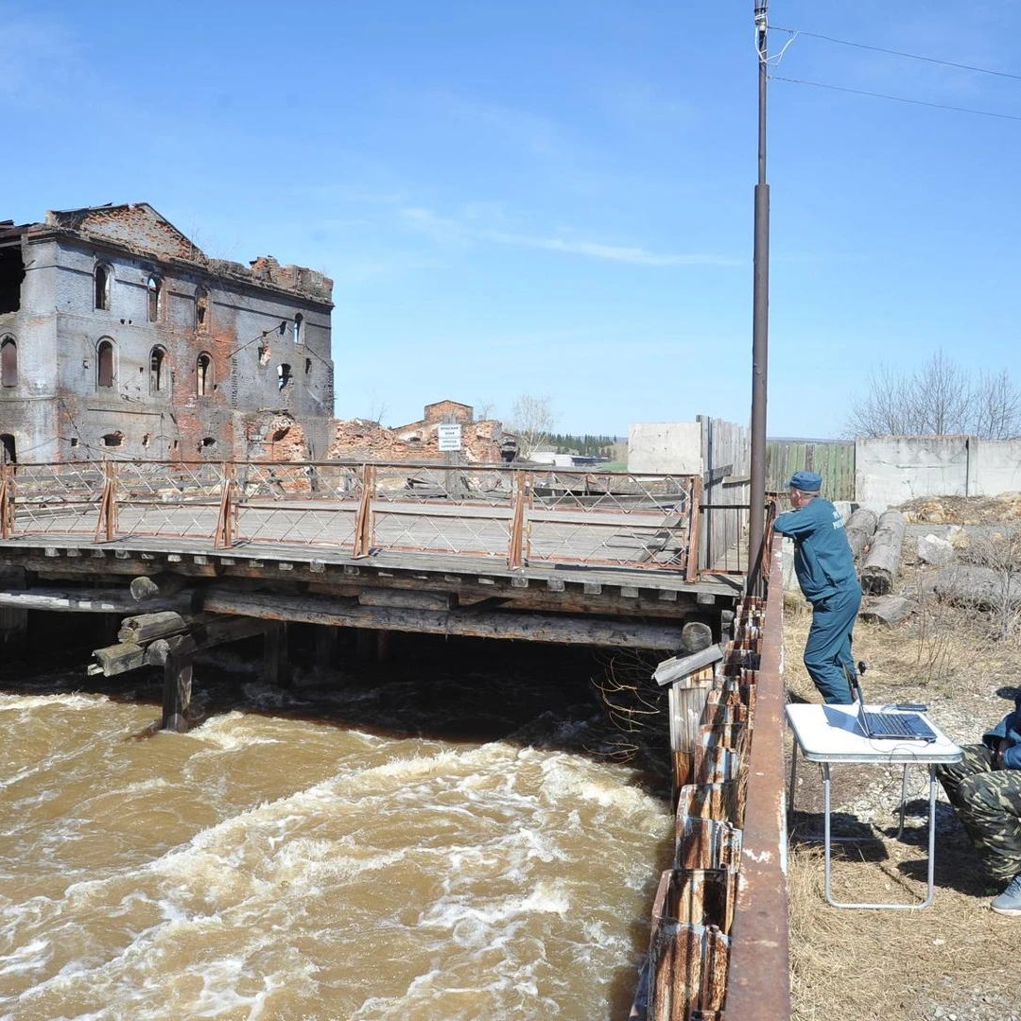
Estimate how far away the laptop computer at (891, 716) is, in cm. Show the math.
Edges: (855, 703), (936, 739)
Physical span ~ 38.1 cm
Apparent span = sqrt((936 - 855)**2 + (739 - 703)**2) = 89 px
Focal length ~ 960 px
Distance from the camera = focal length * physical span / apparent span = 960 * 38.1 / 89 = 411.0 cm
